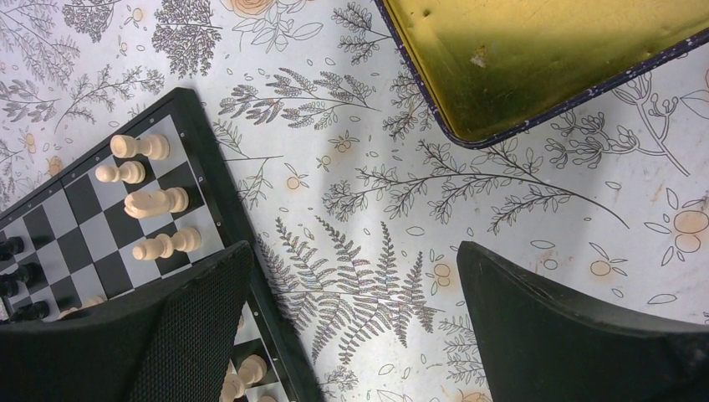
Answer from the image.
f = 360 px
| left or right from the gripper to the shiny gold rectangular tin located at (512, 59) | right |
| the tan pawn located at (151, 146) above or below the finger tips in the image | above |
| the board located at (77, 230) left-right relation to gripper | left |
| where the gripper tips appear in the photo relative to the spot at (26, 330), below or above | above |
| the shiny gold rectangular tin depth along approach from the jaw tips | 0.087 meters |
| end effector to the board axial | 0.086 meters |
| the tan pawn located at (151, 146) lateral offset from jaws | left 0.133 meters |
